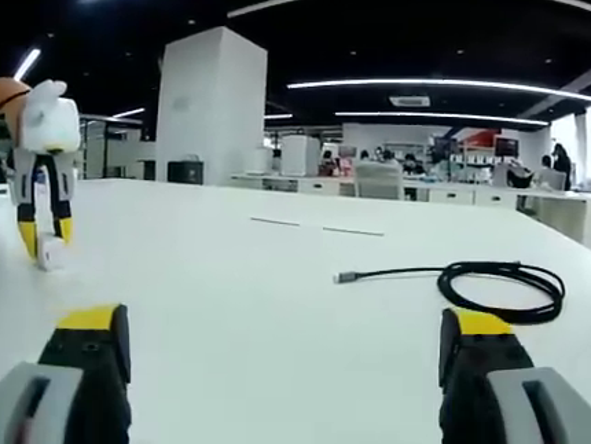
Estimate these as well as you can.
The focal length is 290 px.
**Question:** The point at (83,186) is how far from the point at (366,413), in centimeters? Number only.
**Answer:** 160.6

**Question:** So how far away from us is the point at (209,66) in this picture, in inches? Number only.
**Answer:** 119.7

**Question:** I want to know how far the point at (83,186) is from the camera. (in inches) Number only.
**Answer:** 48.0

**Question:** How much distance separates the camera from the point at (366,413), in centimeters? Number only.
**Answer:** 13.1

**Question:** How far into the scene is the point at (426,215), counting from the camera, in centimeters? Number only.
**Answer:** 78.6

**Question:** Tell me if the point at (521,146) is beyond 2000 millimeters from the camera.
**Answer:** Yep.

